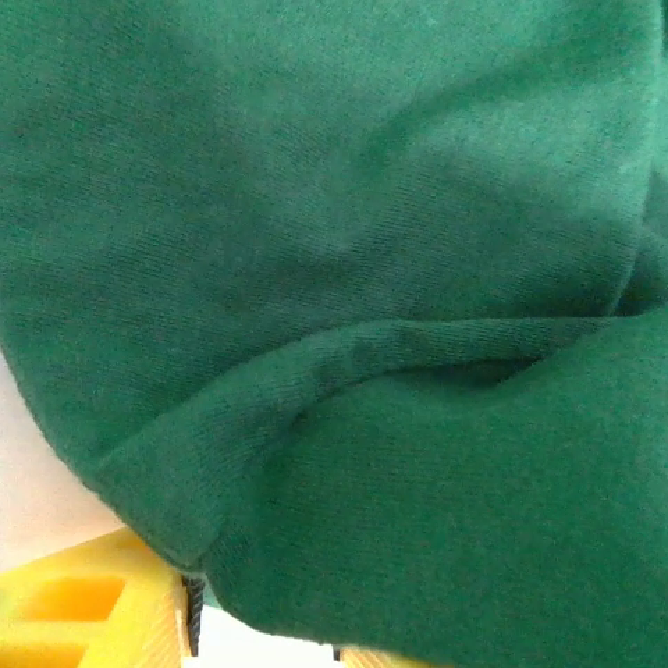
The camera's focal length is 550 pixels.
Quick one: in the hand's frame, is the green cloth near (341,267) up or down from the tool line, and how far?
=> Up by 4.3 centimetres.
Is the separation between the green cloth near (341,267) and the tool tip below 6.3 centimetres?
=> Yep.
